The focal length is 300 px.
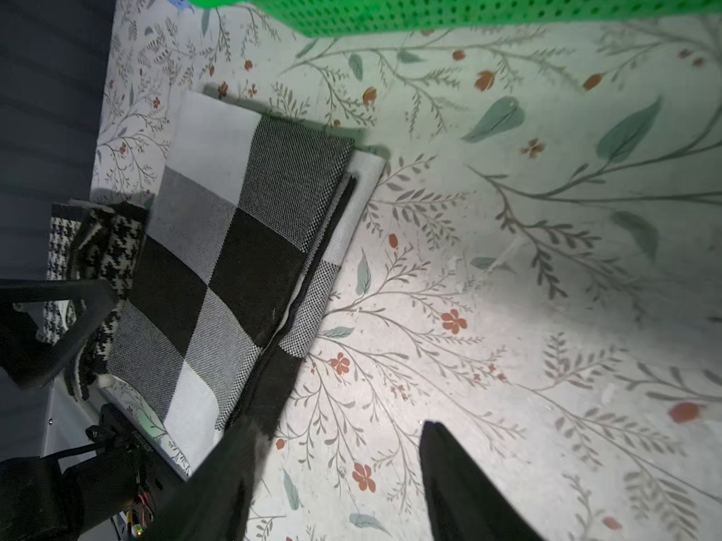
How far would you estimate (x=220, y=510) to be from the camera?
68 mm

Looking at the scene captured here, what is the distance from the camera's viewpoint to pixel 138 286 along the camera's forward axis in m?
0.329

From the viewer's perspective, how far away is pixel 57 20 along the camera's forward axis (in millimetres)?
392

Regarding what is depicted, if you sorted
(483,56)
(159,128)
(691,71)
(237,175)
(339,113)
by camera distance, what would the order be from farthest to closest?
(159,128), (237,175), (339,113), (483,56), (691,71)

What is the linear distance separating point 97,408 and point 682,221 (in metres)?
0.631

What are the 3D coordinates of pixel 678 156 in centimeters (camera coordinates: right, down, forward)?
(14.9, -5.1, 15.3)

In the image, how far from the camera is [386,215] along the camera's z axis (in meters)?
0.222

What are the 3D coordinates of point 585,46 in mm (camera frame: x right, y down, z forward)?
(120, -112, 169)

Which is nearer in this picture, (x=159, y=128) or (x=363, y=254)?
(x=363, y=254)

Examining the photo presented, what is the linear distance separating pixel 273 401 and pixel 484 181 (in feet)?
0.710

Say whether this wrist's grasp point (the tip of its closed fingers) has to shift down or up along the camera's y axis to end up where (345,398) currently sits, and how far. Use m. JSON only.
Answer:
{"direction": "down", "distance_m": 0.040}

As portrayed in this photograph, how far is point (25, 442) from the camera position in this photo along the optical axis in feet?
1.620

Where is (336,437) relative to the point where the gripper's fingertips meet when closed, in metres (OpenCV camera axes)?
(-0.014, 0.069, 0.136)

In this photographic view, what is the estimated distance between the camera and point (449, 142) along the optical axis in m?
0.202

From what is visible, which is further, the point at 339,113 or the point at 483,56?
the point at 339,113

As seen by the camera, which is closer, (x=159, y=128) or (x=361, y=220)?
(x=361, y=220)

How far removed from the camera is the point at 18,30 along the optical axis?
1.202 ft

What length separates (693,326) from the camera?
14.8 centimetres

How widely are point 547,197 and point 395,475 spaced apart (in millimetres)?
189

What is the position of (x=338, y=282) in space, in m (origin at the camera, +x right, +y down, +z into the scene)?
(-0.019, 0.009, 0.240)

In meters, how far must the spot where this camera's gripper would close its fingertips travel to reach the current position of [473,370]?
0.119

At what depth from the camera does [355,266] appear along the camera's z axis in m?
0.233

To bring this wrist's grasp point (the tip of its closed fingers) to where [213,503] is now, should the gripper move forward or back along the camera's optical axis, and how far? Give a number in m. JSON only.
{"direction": "back", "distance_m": 0.032}

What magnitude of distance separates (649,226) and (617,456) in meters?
0.106

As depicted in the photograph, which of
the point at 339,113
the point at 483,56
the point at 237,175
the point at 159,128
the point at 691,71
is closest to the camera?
the point at 691,71

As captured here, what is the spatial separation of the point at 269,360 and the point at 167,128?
0.308 meters

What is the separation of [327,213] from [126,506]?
38.2 cm
